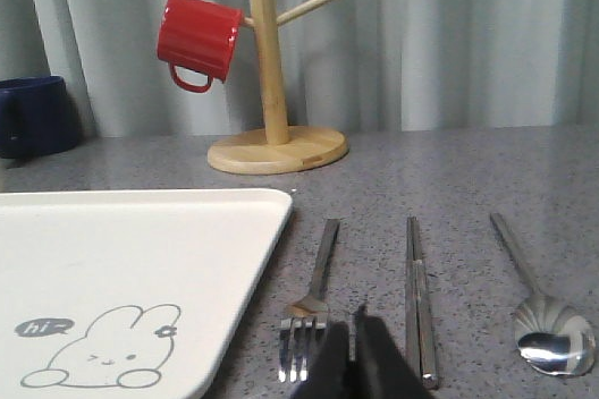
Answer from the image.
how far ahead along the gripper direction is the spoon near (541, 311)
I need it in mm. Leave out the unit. 162
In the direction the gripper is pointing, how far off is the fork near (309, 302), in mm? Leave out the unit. 159
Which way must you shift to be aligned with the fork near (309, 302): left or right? left
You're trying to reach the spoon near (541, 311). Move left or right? right
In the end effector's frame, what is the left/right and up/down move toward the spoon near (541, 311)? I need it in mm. right by 99 and down by 84
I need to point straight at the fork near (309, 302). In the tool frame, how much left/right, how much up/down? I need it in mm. left by 23 and down by 78
